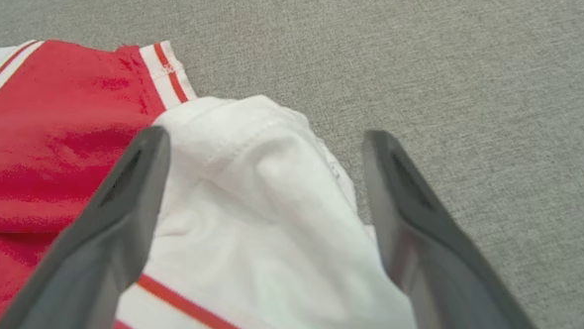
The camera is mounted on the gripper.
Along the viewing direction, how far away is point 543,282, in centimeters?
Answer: 16.1 centimeters
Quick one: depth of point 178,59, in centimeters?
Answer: 23.9 centimeters
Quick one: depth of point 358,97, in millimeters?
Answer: 211 millimeters
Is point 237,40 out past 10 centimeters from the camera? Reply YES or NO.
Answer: YES
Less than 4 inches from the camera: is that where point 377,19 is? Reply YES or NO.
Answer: NO
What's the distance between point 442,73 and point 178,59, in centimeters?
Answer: 12.6 centimeters
